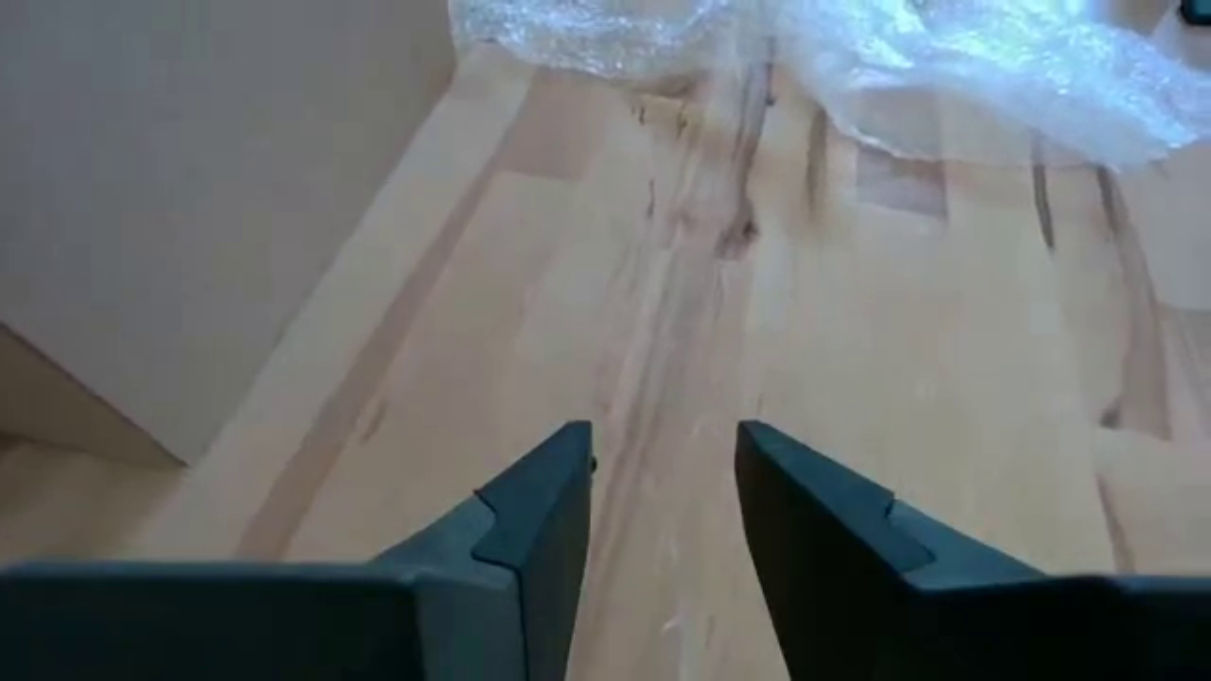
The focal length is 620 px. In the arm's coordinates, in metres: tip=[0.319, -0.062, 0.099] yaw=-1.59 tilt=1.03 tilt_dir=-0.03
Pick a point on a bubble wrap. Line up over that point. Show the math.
Bubble wrap: at (1070, 82)
Where the gripper would land: (637, 615)
Error right in the picture: about 0.262 m
Error up in the picture: about 0.296 m
Picture right, in the arm's axes = (cos(yaw), sin(yaw)) = (cos(-1.59), sin(-1.59)) = (-0.019, -1.000)
Picture up, in the arm's axes = (-sin(yaw), cos(yaw)) = (1.000, -0.019)
Move = error right * picture right + error up * picture up = 0.262 * (-0.019, -1.000) + 0.296 * (1.000, -0.019) = (0.291, -0.268) m
Goal = tip + move = (0.319, -0.062) + (0.291, -0.268) = (0.610, -0.330) m
Length of the move = sqrt(0.291^2 + (-0.268)^2) = 0.396 m
Lined up already (within 0.02 m)? 0.396 >= 0.02, so no
